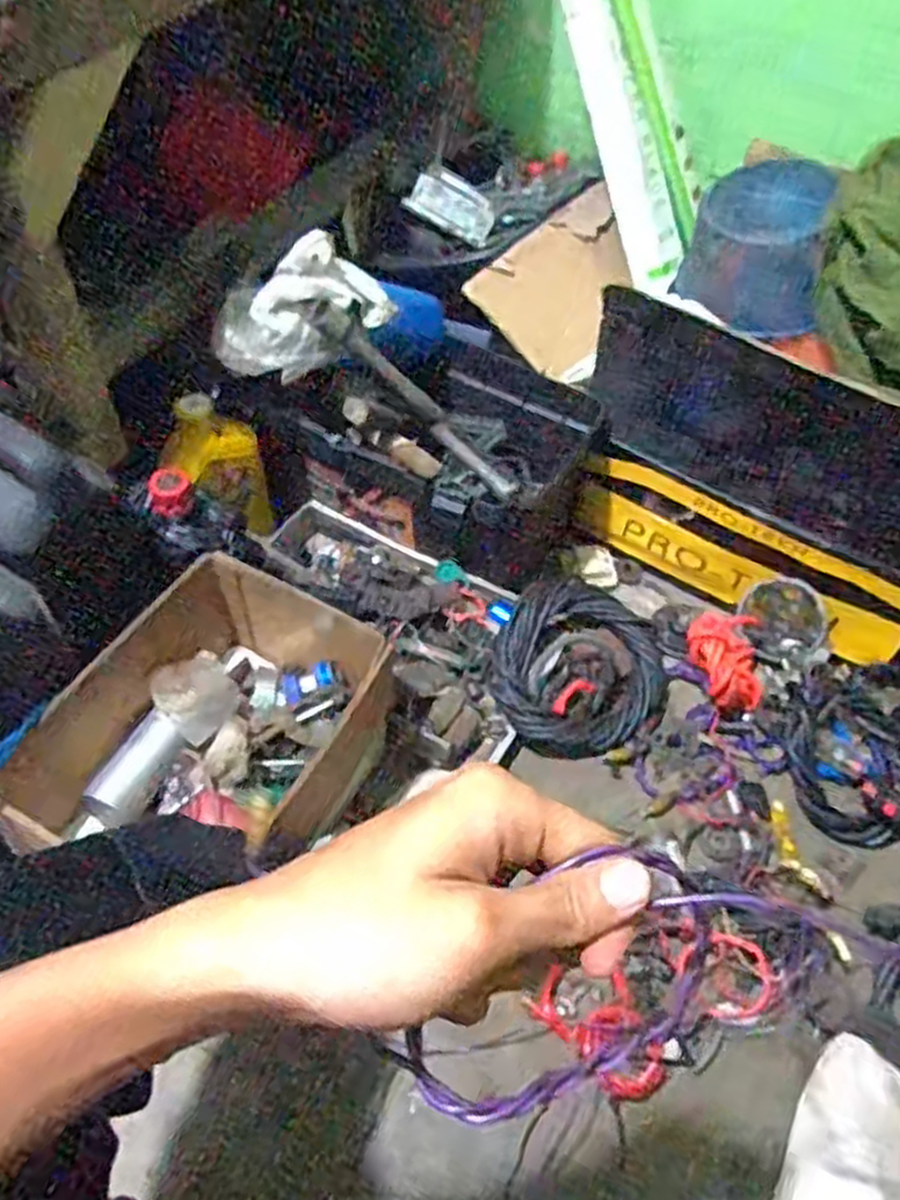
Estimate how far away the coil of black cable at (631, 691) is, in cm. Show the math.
Edges: (575, 580), (575, 761)
True size: about 18.9 cm
Apparent size = 761 - 580 = 181 px
Focal length: about 840 px
Distance from the camera = focal length * true size / apparent size = 840 * 18.9 / 181 = 87.7 cm
